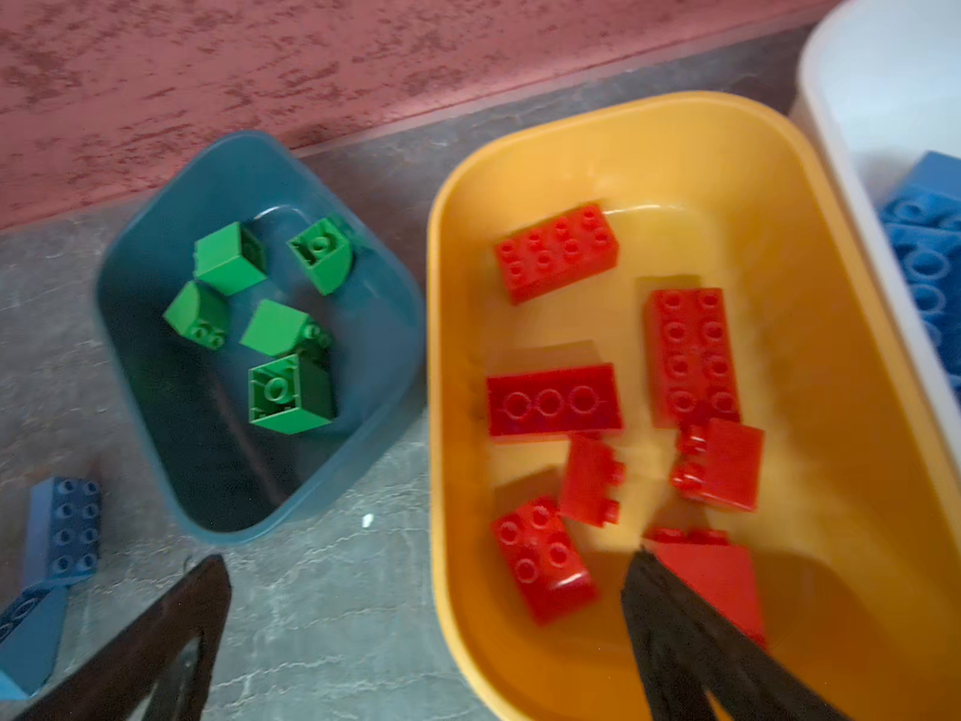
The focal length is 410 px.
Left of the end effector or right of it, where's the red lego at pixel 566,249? Right.
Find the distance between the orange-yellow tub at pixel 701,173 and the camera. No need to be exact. Around 0.21 m.
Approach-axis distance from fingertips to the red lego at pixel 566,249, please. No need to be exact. Around 0.17 m.
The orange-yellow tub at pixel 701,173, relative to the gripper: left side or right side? Right.
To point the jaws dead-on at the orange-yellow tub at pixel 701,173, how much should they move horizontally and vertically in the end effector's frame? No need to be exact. Right by 0.15 m, then up by 0.07 m.
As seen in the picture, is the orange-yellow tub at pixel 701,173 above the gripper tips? Yes.
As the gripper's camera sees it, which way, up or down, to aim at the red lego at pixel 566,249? Up.
